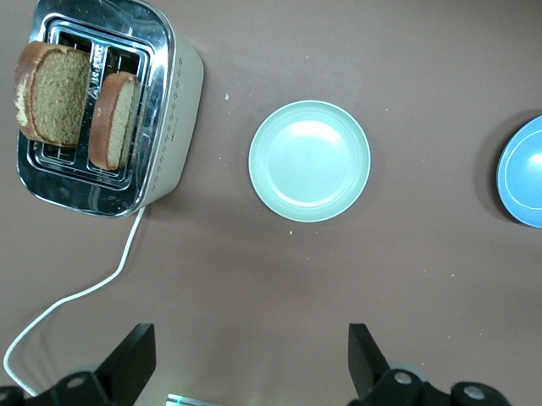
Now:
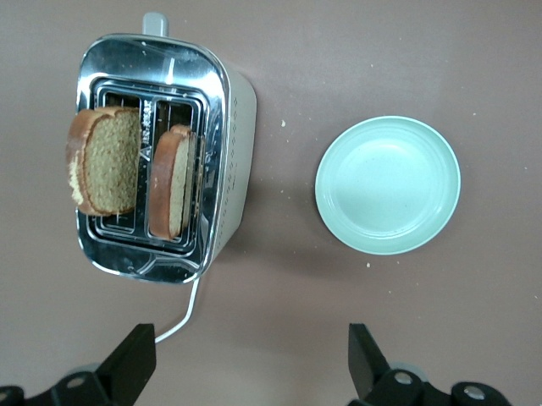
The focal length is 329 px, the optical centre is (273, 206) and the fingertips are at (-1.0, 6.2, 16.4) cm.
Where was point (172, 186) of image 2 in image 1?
[114, 119]
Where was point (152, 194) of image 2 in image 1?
[94, 122]
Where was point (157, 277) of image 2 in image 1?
[92, 208]
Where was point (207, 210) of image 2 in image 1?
[145, 150]
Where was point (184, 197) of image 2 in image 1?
[124, 136]
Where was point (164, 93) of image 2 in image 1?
[116, 41]
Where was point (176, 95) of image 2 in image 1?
[126, 44]
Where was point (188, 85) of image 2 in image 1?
[138, 37]
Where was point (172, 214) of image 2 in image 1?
[111, 145]
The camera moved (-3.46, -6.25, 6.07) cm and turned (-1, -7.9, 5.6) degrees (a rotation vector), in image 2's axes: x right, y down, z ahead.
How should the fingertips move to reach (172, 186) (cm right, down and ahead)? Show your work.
Same point in image 1: (114, 119)
Lens distortion: small
With the camera's turn undone = (114, 119) rotated by (1, 7.9, -5.6) degrees = (159, 131)
Parallax in y = 131 - 186 = -55 px
Pixels from centre = 131 - 206 = -75 px
Depth = (focal length * move down - pixels from centre * move ahead) / parallax = (329 * (-6.25) - (-75) * 6.07) / (-55) = (-2056.25 - (-455.25)) / (-55) = -1601 / (-55) = 29.1 cm
Right of the camera = (x - centre x) * depth / focal length = (172 - 273) * 29.1 / 329 = -8.9 cm
Down from the camera = (y - centre y) * depth / focal length = (186 - 206) * 29.1 / 329 = -1.8 cm
From the fingertips = (right, down, depth) - fingertips = (-8.9, -1.8, 29.1) - (-1.0, 6.2, 16.4) = (-7.9, -8.0, 12.7) cm
Between the fingers? no
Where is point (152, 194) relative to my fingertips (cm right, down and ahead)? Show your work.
Same point in image 1: (94, 122)
Lens distortion: small
With the camera's turn undone = (94, 122) rotated by (1, 7.9, -5.6) degrees = (141, 136)
Parallax in y = 136 - 194 = -58 px
Pixels from centre = 136 - 206 = -70 px
Depth = (focal length * move down - pixels from centre * move ahead) / parallax = (329 * (-6.25) - (-70) * 6.07) / (-58) = (-2056.25 - (-424.9)) / (-58) = -1631.35 / (-58) = 28.1 cm
Right of the camera = (x - centre x) * depth / focal length = (152 - 273) * 28.1 / 329 = -10.3 cm
Down from the camera = (y - centre y) * depth / focal length = (194 - 206) * 28.1 / 329 = -1.0 cm
From the fingertips = (right, down, depth) - fingertips = (-10.3, -1.0, 28.1) - (-1.0, 6.2, 16.4) = (-9.3, -7.2, 11.7) cm
Between the fingers? no
